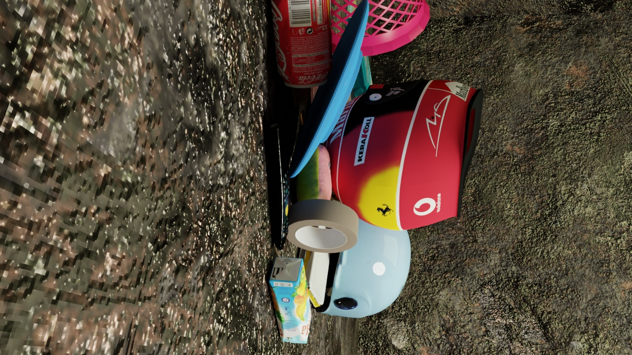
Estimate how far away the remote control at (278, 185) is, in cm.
50.8
